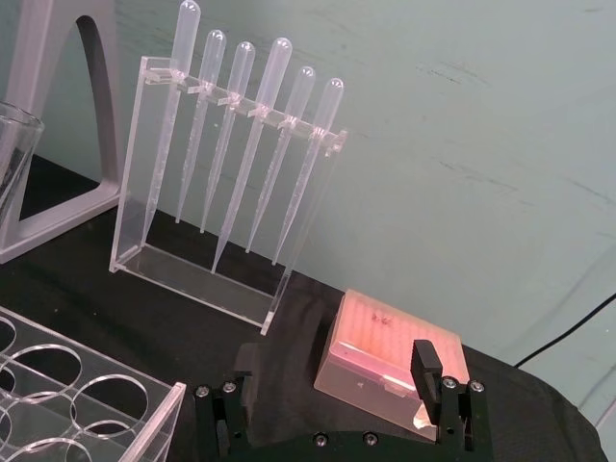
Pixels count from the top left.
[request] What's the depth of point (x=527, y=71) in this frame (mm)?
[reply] Roughly 570 millimetres from the viewpoint.
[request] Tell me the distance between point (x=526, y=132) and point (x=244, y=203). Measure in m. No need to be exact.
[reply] approx 0.52 metres
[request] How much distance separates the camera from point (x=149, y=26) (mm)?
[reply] Approximately 676 millimetres.
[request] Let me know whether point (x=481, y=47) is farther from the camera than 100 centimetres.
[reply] no
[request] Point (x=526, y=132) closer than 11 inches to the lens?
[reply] no
